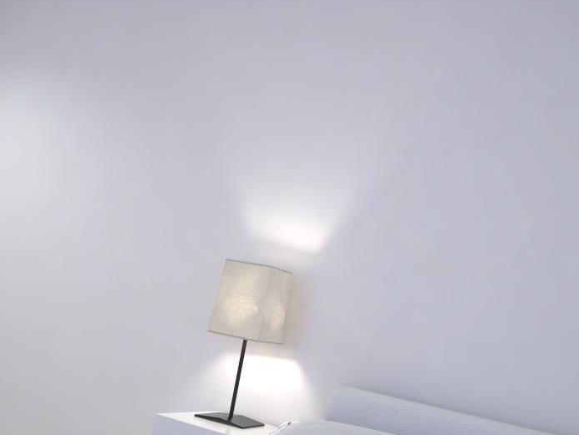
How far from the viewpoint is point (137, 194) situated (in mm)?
3313

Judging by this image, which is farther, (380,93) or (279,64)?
(279,64)

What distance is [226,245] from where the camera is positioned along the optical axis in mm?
3028

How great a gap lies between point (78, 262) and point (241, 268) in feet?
3.61

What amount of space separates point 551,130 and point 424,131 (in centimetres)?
44

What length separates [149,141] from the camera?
3339 mm

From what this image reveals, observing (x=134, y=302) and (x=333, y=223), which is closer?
(x=333, y=223)

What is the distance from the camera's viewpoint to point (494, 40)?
8.72 feet

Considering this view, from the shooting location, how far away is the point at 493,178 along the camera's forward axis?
2.55 metres

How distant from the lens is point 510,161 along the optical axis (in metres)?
2.54

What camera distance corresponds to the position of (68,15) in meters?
3.76

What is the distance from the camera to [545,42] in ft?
8.43

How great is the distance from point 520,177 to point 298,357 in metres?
1.02

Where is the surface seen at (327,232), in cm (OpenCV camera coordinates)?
(15, 6, 282)

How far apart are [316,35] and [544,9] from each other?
87cm

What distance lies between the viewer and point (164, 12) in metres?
3.45

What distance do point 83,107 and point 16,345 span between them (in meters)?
1.18

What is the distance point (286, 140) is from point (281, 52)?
1.25 ft

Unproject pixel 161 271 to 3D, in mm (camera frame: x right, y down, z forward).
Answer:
(-547, 231, 3162)

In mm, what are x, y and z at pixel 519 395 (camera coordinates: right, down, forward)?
(746, 575, 2354)

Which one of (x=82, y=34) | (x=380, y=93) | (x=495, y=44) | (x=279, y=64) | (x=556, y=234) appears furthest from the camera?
(x=82, y=34)

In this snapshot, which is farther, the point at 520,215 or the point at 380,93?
the point at 380,93

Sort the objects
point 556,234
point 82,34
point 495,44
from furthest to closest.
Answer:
1. point 82,34
2. point 495,44
3. point 556,234
